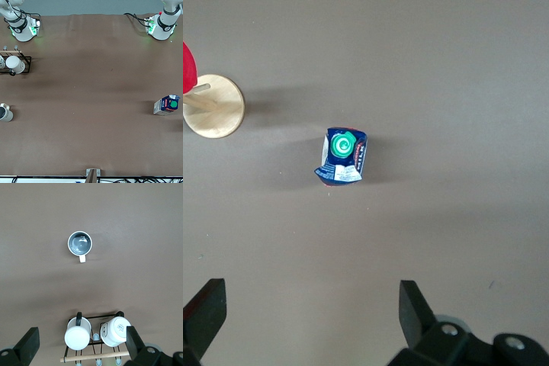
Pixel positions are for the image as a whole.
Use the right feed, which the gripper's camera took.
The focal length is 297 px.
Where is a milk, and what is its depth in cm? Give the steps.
Position in the image: (343, 156)
Endpoints: (336, 185), (345, 128)
Size in pixels = √((345 - 336)² + (185 - 128)²) = 58 px
True size ≈ 8.0 cm
Depth = focal length · true size / size in pixels = 297 · 8.0 / 58 = 41.0 cm
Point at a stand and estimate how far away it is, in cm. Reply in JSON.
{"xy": [219, 108], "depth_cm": 58.6}
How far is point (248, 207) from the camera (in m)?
0.619
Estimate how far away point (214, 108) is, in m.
0.582
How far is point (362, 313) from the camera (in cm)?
64.1
